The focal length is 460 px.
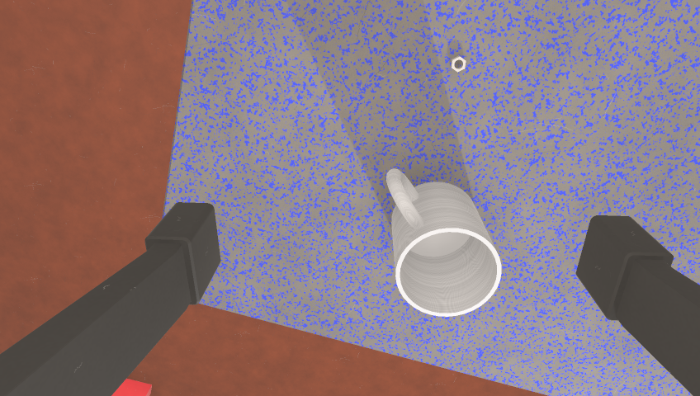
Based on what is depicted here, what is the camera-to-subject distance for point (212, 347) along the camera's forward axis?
1.55m

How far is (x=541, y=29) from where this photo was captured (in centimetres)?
32.4

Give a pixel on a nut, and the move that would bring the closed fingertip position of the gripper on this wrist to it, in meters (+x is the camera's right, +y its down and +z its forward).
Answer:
[462, 65], offset (0.069, -0.108, 0.211)

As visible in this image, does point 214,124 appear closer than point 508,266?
Yes

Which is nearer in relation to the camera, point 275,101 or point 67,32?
point 275,101

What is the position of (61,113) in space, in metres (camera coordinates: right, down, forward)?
(-0.782, -0.229, 1.241)

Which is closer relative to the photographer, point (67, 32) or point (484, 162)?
point (484, 162)

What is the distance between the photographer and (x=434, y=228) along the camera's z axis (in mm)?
304

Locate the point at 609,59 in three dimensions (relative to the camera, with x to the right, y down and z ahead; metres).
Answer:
(0.187, -0.100, 0.330)

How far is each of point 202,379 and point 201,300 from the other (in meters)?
1.35

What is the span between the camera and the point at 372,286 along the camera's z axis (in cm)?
41.9

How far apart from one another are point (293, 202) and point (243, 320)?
1218 mm

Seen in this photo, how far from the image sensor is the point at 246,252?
411mm

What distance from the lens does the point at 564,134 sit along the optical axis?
354mm

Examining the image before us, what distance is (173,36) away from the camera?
114.5 centimetres

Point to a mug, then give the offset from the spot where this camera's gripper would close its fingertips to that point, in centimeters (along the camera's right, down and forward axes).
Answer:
[442,258], offset (6.6, 4.1, 27.3)

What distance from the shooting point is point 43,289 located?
1.49 m

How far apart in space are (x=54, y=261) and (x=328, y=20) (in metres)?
1.47

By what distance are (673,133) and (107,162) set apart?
1.33 metres
